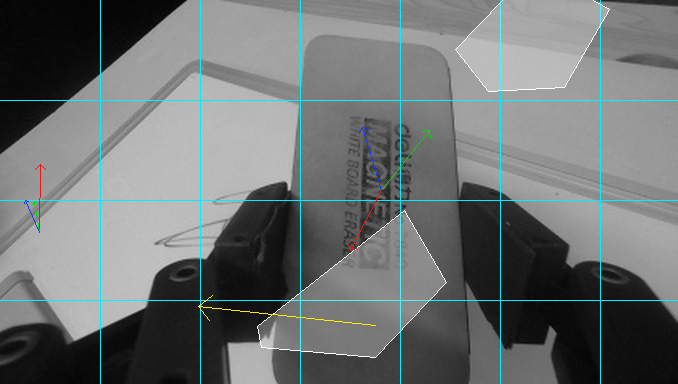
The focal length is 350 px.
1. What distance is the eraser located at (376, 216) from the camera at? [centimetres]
around 9.2 cm
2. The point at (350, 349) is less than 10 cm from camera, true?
yes
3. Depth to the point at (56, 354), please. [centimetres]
around 5.1 cm
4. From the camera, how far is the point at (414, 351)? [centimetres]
around 8.2 cm
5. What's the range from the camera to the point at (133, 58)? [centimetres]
around 45.7 cm
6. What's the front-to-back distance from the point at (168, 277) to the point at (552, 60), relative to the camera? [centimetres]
around 19.3 cm
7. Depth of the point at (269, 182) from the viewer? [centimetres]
around 25.6 cm
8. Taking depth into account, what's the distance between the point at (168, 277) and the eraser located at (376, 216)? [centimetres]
around 5.1 cm
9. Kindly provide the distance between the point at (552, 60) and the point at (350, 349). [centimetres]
around 27.2 cm
